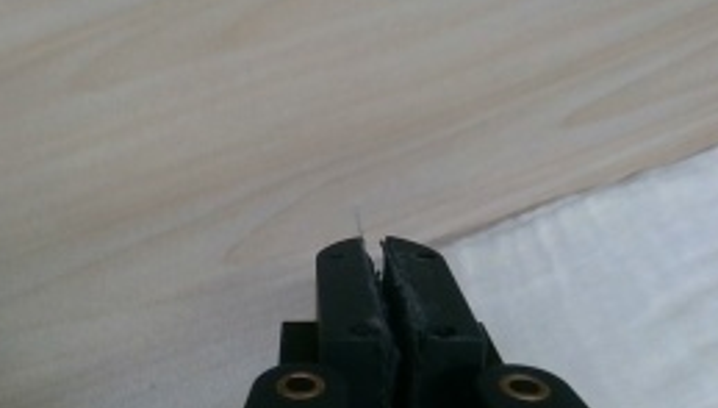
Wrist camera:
Q: Seen from the camera, which is farther off, the spot at pixel [361, 187] or the spot at pixel [214, 326]? Use a full sentence.
A: Measured from the camera, the farther of the spot at pixel [361, 187] and the spot at pixel [214, 326] is the spot at pixel [361, 187].
Q: How far is the spot at pixel [467, 248] from where the picture was taken? Measure in centimeters. Use a full sentence.
A: Looking through the camera, the spot at pixel [467, 248] is about 15.1 centimetres away.
Q: the depth at the spot at pixel [564, 234]? Measure in centimeters. Use a full sentence.
A: As far as I can tell, the spot at pixel [564, 234] is 15.5 centimetres from the camera.
Q: Pick the farther one: the spot at pixel [9, 381] or the spot at pixel [447, 378]. Use a full sentence.
A: Of the pair the spot at pixel [9, 381] and the spot at pixel [447, 378], the one farther out is the spot at pixel [9, 381].
Q: how far away is the spot at pixel [514, 240] from the camera in this shot
Measure in centimeters. Tell me briefly.
A: The depth of the spot at pixel [514, 240] is 15.3 centimetres.
Q: Tell me the distance between the spot at pixel [214, 326] and the spot at pixel [361, 187]. Measure in centimeters. Use a full sentence.
A: The 3D distance between the spot at pixel [214, 326] and the spot at pixel [361, 187] comes to 5.2 centimetres.
